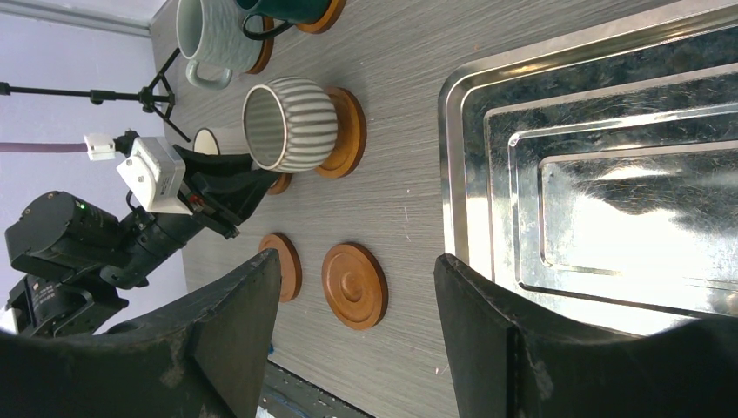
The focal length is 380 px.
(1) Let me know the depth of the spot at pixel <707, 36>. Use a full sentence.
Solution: The spot at pixel <707, 36> appears at a camera distance of 219 mm.
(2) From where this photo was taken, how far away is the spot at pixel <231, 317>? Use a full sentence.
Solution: The distance from the camera to the spot at pixel <231, 317> is 94 mm.
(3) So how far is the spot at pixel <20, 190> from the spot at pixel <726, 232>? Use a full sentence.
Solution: The straight-line distance between the spot at pixel <20, 190> and the spot at pixel <726, 232> is 1070 mm.
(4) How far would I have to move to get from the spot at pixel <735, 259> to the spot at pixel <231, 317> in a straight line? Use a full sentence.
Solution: The segment joining the spot at pixel <735, 259> and the spot at pixel <231, 317> has a length of 286 mm.
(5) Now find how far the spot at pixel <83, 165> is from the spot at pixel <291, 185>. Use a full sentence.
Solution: A straight line from the spot at pixel <291, 185> to the spot at pixel <83, 165> would be 599 mm long.
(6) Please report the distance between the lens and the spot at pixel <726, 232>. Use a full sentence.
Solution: From where the picture was taken, the spot at pixel <726, 232> is about 224 mm away.
